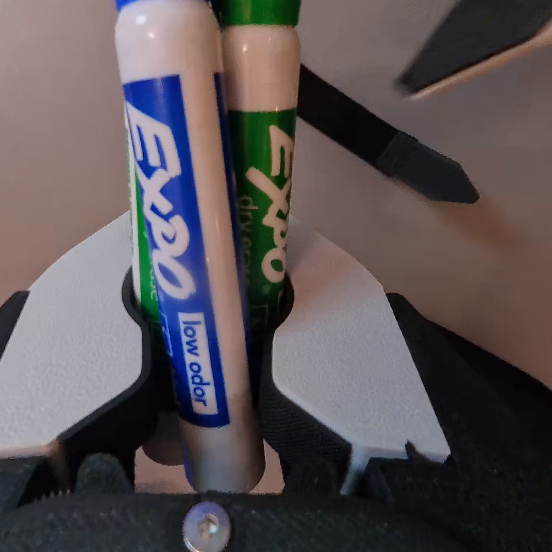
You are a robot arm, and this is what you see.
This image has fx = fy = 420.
[INFO] pixel (x=43, y=161) distance from viewpoint: 19.9 cm.
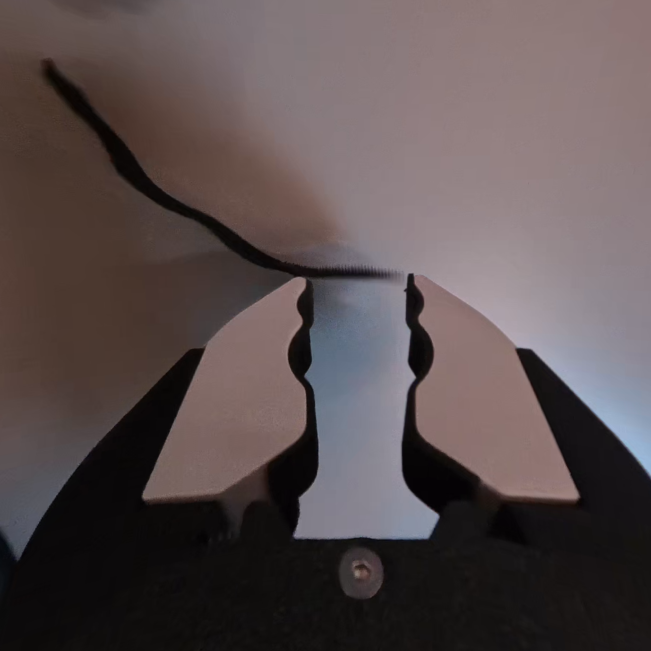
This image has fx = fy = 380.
[INFO] pixel (x=188, y=82) distance from viewpoint: 15.2 cm.
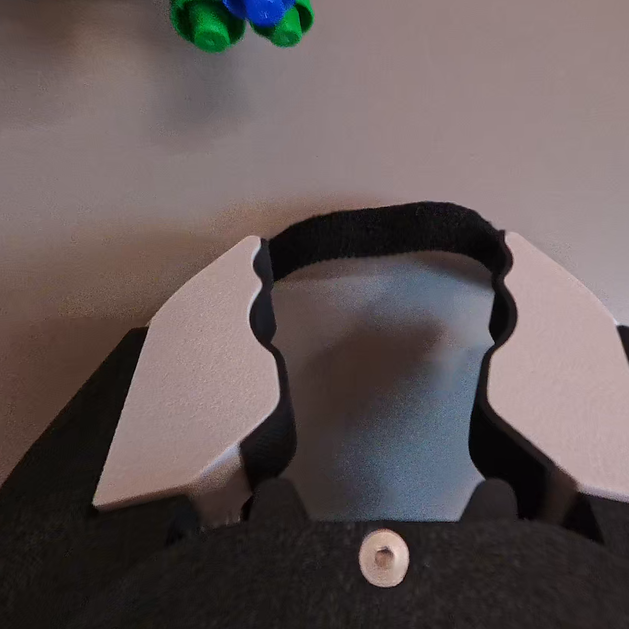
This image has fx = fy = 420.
[INFO] pixel (x=550, y=139) distance from viewpoint: 16.0 cm.
